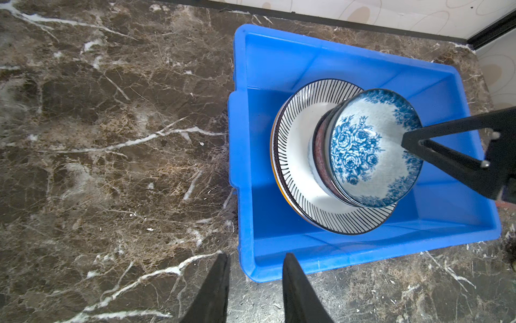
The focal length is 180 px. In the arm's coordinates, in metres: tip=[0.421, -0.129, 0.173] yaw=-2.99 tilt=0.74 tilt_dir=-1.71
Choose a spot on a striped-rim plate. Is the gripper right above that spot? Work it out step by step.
Striped-rim plate: at (296, 156)
Spot straight below the gripper: (223, 231)
Error right in the picture ≈ 0.094 m
Error up in the picture ≈ 0.093 m
Picture right, in the arm's axes = (cos(yaw), sin(yaw)) = (cos(-2.99), sin(-2.99)) = (-0.989, -0.151)
Picture up, in the arm's axes = (-sin(yaw), cos(yaw)) = (0.151, -0.989)
Move = error right × picture right + error up × picture up = 0.094 × (-0.989, -0.151) + 0.093 × (0.151, -0.989) = (-0.079, -0.106) m
New position = tip + move = (0.421, -0.129) + (-0.079, -0.106) = (0.342, -0.235) m
Distance to move = √((-0.079)² + (-0.106)²) = 0.132 m
Lined up (within 0.02 m)? 0.132 ≥ 0.02, so no
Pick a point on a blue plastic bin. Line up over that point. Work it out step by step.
Blue plastic bin: at (237, 167)
Spot straight below the gripper: (223, 231)
Error right in the picture ≈ 0.001 m
Error up in the picture ≈ 0.062 m
Picture right, in the arm's axes = (cos(yaw), sin(yaw)) = (cos(-2.99), sin(-2.99)) = (-0.989, -0.151)
Picture up, in the arm's axes = (-sin(yaw), cos(yaw)) = (0.151, -0.989)
Move = error right × picture right + error up × picture up = 0.001 × (-0.989, -0.151) + 0.062 × (0.151, -0.989) = (0.008, -0.061) m
New position = tip + move = (0.421, -0.129) + (0.008, -0.061) = (0.429, -0.190) m
Distance to move = √(0.008² + (-0.061)²) = 0.062 m
Lined up before the move (within 0.02 m)? 0.062 ≥ 0.02, so no
